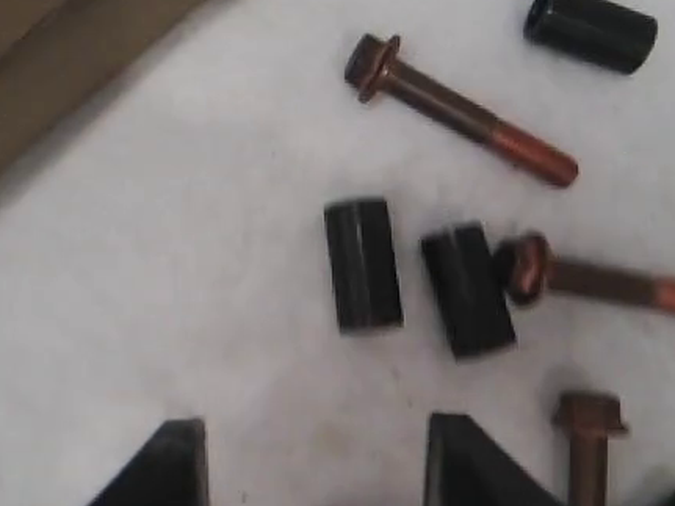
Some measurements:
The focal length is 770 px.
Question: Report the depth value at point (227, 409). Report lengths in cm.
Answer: Around 20.9 centimetres.

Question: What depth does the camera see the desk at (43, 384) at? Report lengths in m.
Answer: Around 0.199 metres.

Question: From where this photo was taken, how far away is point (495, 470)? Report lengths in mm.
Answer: I'd say 96 millimetres.

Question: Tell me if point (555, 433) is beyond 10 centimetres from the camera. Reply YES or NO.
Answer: YES

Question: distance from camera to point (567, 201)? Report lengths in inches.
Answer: That's 9.4 inches.

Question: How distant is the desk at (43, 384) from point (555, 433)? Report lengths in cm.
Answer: It comes to 14.4 centimetres.

